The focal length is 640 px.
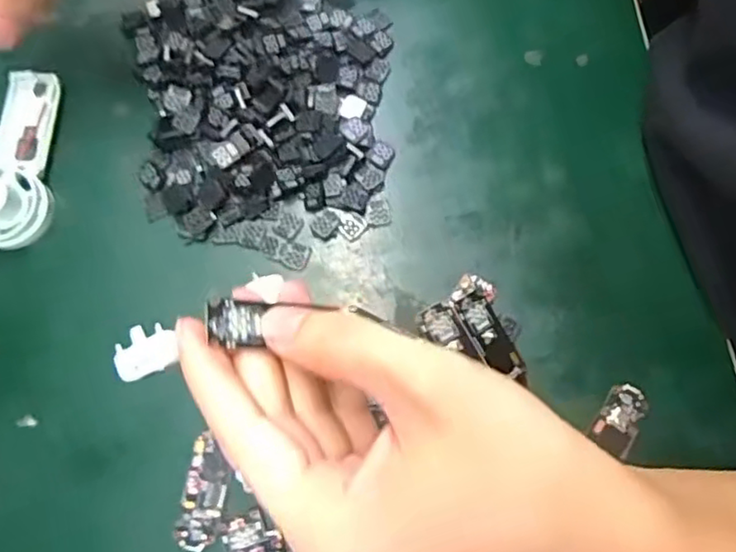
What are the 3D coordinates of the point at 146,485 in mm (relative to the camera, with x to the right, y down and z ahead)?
(-100, 95, 312)

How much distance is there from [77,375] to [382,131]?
0.636 feet

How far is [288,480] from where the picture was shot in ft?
0.60

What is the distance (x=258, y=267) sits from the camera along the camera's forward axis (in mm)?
335

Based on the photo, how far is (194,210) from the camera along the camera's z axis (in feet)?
1.10

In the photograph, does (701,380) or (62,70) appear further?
(62,70)

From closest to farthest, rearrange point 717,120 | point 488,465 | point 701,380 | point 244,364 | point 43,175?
1. point 488,465
2. point 244,364
3. point 717,120
4. point 701,380
5. point 43,175

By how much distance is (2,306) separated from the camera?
33.6 cm

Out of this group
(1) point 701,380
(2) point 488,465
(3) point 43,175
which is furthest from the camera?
(3) point 43,175

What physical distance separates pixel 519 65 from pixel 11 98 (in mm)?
275

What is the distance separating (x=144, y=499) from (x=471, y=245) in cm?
19.5

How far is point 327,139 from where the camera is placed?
1.110ft

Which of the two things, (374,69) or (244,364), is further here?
(374,69)

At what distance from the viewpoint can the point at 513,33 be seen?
0.36 metres

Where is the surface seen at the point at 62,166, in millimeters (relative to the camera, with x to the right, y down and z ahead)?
(-159, -58, 349)

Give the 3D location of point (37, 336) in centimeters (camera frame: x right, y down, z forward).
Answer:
(-16.0, 2.9, 33.1)

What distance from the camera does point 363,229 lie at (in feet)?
1.11

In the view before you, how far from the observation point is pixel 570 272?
0.33 meters

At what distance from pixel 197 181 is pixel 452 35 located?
0.16 m

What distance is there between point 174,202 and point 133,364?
0.447 feet

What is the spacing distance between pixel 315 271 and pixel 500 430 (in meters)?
0.17

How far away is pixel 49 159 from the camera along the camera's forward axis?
1.143ft

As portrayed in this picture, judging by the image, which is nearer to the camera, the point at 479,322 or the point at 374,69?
the point at 479,322
